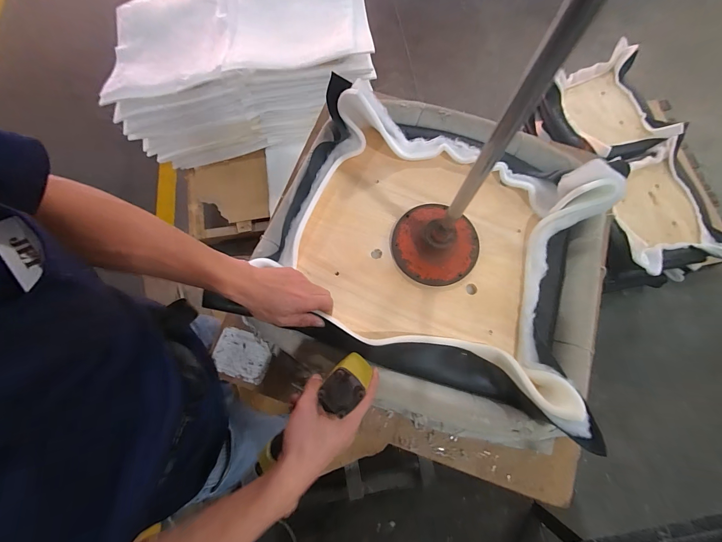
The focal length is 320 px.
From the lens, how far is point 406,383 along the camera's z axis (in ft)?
1.576

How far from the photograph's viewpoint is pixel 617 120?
145.4cm

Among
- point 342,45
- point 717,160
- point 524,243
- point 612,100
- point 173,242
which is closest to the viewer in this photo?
point 173,242

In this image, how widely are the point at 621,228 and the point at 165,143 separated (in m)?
2.071

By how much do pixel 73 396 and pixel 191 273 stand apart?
0.181 metres

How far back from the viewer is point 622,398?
5.561ft

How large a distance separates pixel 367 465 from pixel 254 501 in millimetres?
1349

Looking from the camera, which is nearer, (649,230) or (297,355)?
(297,355)

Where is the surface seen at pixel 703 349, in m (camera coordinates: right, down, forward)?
(1.748, 0.401, 1.608)

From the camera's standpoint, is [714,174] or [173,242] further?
[714,174]

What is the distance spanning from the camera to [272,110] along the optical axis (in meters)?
1.450

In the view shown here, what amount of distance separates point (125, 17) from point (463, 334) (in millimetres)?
2139

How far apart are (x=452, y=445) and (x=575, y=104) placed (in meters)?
1.692

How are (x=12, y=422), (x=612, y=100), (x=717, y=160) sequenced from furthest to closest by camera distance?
(x=717, y=160)
(x=612, y=100)
(x=12, y=422)

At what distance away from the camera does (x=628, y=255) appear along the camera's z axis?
4.080 ft

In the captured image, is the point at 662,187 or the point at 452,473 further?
the point at 452,473

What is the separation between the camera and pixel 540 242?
1.743ft

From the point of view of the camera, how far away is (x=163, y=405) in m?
0.346

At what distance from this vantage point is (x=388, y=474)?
4.699 ft

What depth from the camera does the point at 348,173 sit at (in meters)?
0.590

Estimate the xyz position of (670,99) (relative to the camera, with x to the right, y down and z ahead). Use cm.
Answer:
(178.8, -99.1, 181.9)

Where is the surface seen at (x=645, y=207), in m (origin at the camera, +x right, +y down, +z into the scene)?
(1.184, -0.266, 1.310)

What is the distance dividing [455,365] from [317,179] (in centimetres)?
38.9
